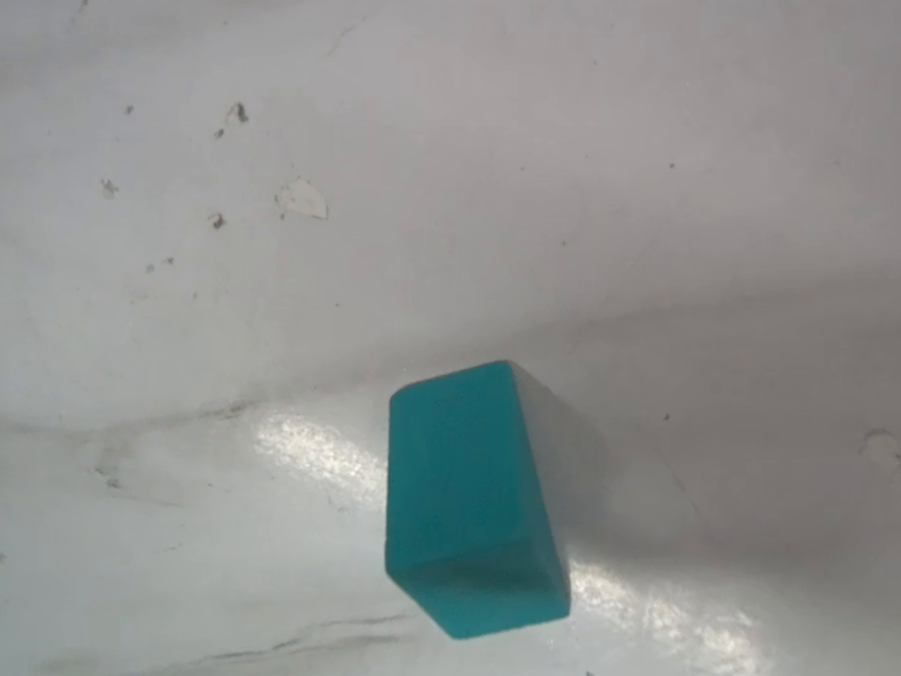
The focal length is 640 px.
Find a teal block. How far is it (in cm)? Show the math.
Pixel: (476, 498)
Edge pixels: (426, 380), (493, 633)
Span in the image = sqrt((493 - 426)^2 + (633 - 380)^2) = 262 px
Physical span ≈ 5.6 cm
Depth = focal length * physical span / span in the image = 640 * 5.6 / 262 = 13.7 cm
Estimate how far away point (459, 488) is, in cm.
12.9
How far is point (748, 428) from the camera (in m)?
0.139
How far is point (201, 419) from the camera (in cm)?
16.1
